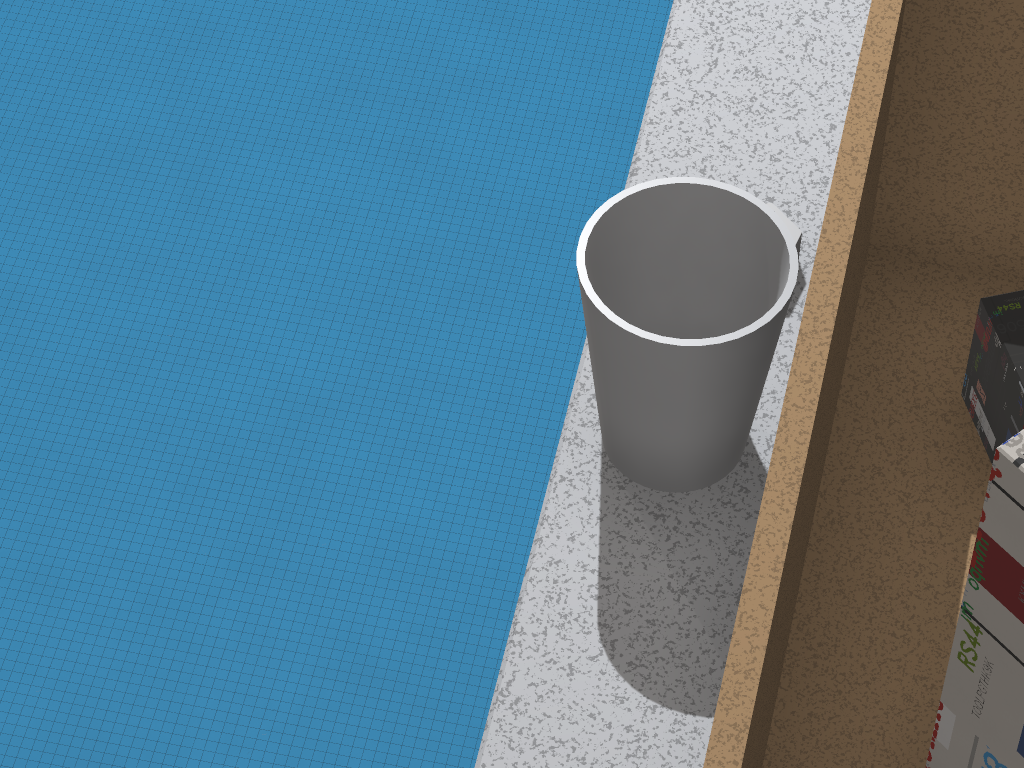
Looking through the camera, the cup at pixel column 682, row 289 is about 1092 mm away.
The spot at column 922, row 394 lies at roughly 1121 mm from the camera.
The distance between the lens and the spot at column 55, row 599 is 2167 mm.
The distance from the camera to the spot at column 422, row 488 is 2230 mm.
The camera sees the spot at column 537, row 477 at a depth of 2237 mm.
As far as I can tell, the spot at column 635, row 257 is 1075 mm from the camera.
Of the spot at column 991, row 161 and the spot at column 1003, row 735, nearest the camera position is the spot at column 1003, row 735.
